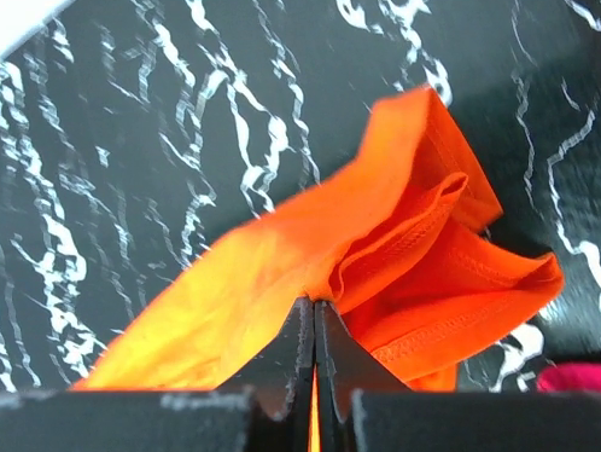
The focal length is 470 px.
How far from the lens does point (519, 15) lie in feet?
0.84

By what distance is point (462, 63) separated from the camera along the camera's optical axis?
0.27 metres

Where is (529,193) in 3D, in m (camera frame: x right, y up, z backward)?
(0.126, 0.018, -0.256)

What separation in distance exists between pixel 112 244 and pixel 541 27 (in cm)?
33.5

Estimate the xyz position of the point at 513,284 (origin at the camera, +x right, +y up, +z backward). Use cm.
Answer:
(10.5, -2.9, -22.8)

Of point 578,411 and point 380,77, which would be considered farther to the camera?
point 380,77

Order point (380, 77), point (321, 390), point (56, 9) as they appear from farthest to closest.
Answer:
point (56, 9)
point (380, 77)
point (321, 390)

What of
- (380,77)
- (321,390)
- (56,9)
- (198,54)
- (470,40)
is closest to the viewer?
(321,390)

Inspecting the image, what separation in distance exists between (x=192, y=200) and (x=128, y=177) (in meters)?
0.06

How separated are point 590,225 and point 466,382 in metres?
0.11

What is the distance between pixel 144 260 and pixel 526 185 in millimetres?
278

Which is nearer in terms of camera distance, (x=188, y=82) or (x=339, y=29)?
(x=339, y=29)

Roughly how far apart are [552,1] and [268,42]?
0.563 feet

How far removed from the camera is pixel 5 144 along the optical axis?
440mm

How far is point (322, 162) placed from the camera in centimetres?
30.8

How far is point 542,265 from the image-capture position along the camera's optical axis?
9.00 inches

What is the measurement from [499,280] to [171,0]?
300mm

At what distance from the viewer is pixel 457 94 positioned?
0.889 feet

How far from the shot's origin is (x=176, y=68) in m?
0.36

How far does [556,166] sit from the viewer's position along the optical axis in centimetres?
24.9

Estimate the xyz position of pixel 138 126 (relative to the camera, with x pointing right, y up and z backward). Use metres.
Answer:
(-0.125, 0.077, -0.373)

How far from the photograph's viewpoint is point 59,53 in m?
0.41

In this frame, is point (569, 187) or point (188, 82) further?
point (188, 82)
